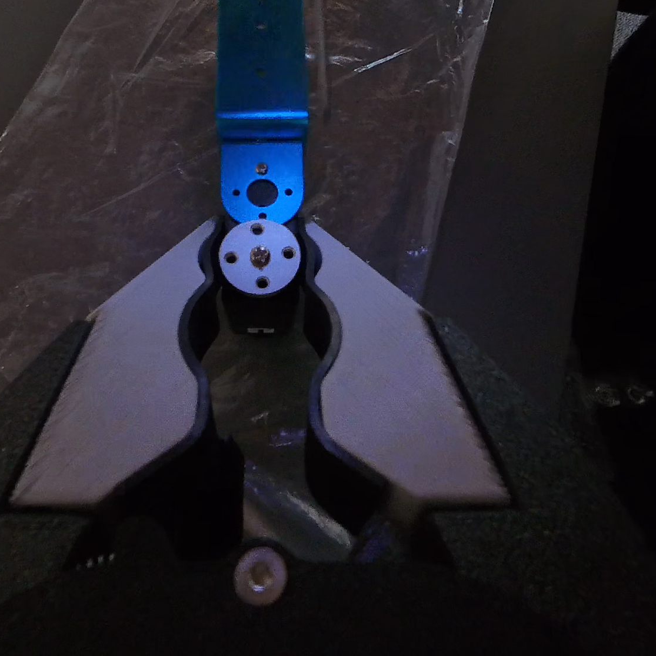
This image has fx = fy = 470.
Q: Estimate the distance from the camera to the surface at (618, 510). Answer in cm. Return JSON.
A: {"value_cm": 7.1}
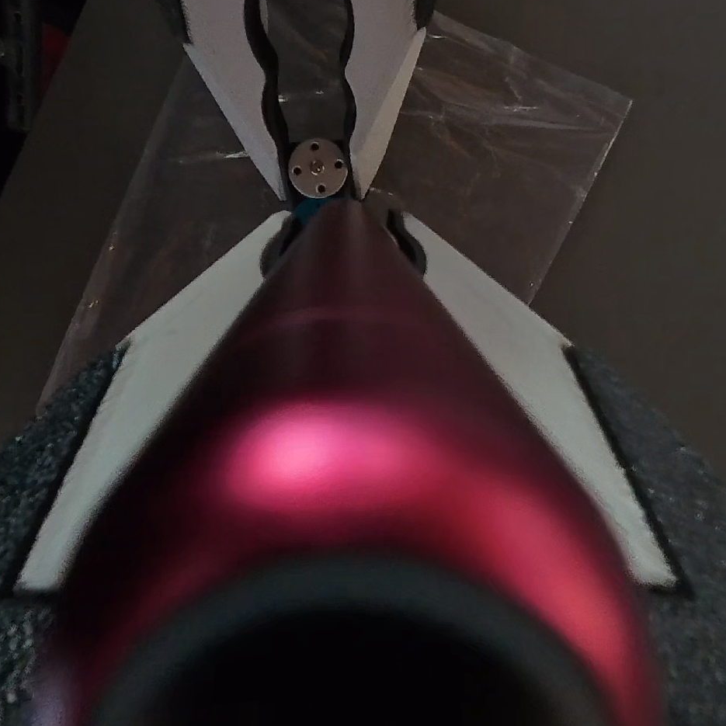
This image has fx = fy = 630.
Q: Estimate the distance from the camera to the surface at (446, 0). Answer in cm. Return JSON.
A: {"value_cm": 23.8}
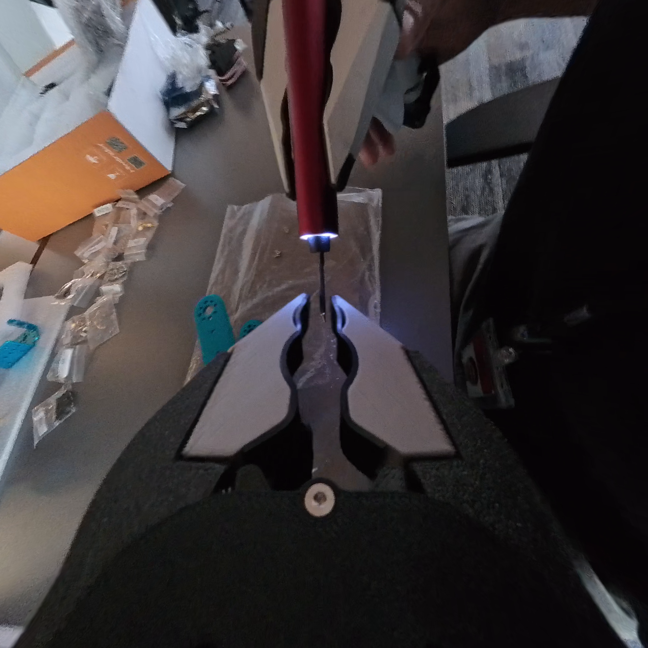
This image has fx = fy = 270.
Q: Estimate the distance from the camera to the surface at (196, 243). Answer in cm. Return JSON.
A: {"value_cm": 31.0}
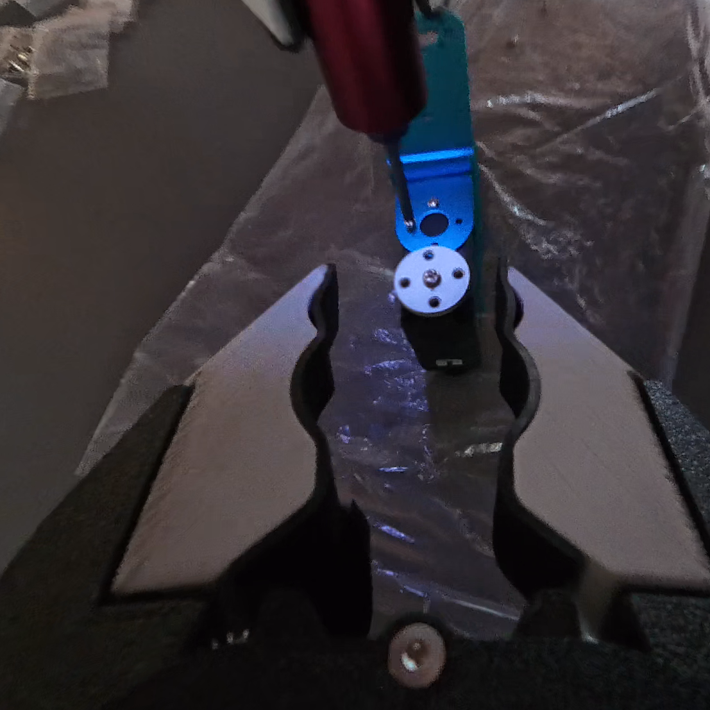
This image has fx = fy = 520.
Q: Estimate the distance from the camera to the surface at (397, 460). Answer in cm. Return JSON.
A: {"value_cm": 17.0}
